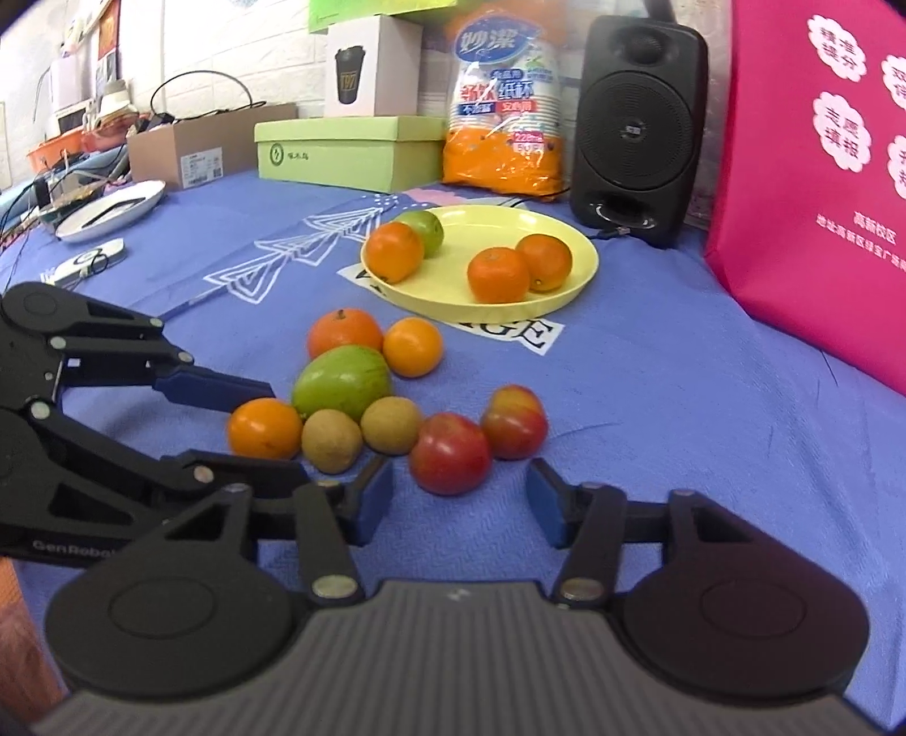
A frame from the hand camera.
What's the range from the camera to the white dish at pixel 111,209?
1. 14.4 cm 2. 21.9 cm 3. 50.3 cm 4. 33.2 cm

3

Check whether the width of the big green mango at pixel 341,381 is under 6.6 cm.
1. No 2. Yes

2

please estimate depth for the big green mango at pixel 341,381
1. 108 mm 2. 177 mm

2

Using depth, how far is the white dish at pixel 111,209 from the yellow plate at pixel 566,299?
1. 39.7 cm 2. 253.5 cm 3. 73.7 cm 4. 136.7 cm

3

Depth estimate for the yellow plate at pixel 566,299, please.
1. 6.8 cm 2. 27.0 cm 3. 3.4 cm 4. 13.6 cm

2

